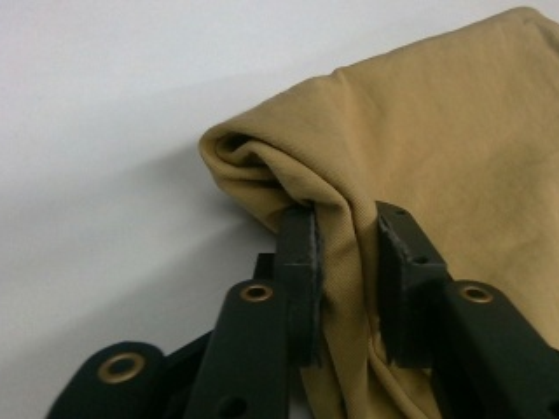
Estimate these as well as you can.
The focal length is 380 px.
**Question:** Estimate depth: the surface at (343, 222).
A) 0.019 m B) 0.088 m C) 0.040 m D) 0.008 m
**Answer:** B)

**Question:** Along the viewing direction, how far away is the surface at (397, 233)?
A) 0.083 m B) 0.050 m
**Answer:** A)

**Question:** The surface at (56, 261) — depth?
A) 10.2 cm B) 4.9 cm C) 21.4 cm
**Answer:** A)

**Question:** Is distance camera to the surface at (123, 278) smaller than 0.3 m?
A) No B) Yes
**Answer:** B)

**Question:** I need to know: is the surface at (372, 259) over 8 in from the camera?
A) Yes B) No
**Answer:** B)

